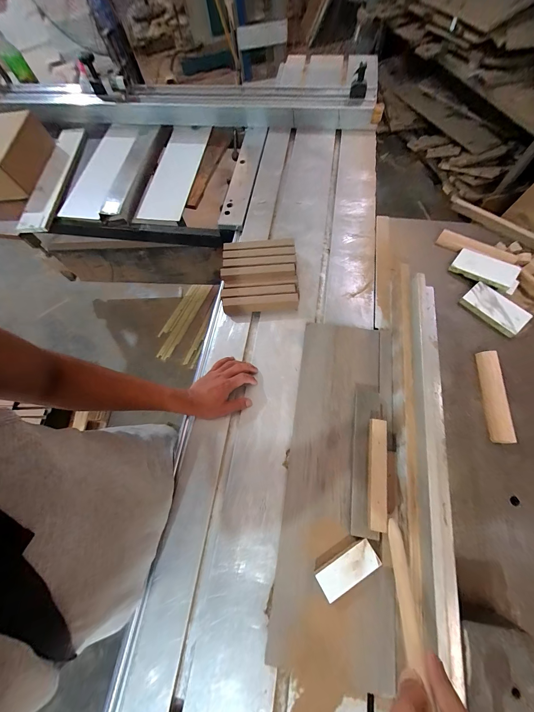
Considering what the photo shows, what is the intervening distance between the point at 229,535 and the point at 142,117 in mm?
1329

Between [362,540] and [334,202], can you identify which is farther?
[334,202]

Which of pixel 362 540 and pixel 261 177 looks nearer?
pixel 362 540

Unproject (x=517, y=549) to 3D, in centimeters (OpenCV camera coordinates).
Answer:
(42.2, 32.6, 43.5)

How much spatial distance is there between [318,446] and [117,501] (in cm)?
33.1

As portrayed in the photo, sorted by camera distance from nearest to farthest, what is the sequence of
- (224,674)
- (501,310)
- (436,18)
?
(224,674)
(501,310)
(436,18)

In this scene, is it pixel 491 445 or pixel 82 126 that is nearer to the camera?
pixel 491 445

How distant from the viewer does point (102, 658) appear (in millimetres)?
1063

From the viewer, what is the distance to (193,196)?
2.797 feet

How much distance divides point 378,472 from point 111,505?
15.56 inches

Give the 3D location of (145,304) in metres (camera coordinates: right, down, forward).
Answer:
(-0.776, -0.330, 1.653)

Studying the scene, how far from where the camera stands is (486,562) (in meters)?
0.421

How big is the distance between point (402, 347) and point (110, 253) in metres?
1.424

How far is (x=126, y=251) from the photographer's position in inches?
51.13

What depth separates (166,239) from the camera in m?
0.823

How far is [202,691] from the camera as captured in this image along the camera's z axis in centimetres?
38.6

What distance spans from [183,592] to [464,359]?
68.1 centimetres

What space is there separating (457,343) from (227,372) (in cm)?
49.1

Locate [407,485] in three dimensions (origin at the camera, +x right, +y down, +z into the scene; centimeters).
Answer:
(22.6, 20.8, 41.5)

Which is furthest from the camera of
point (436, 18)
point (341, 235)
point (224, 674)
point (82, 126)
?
point (436, 18)

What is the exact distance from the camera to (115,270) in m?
1.441

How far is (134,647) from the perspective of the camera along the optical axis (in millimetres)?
407

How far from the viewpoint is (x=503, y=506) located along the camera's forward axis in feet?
1.490
